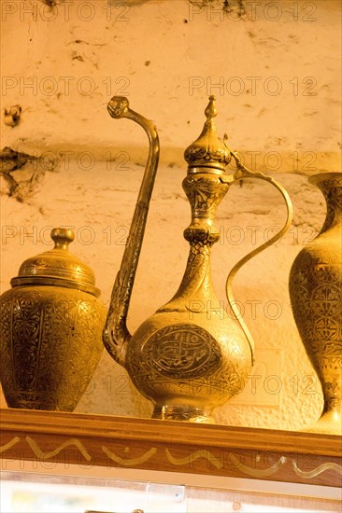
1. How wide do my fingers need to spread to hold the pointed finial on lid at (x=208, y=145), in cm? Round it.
4cm wide.
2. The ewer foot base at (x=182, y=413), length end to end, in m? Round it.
I'd put the ewer foot base at (x=182, y=413) at 0.06m.
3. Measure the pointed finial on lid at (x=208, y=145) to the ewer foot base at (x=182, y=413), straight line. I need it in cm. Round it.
Around 30cm, point to point.
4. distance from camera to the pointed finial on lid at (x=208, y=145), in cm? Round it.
Its depth is about 175cm.
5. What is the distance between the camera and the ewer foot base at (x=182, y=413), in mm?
1679mm or so.
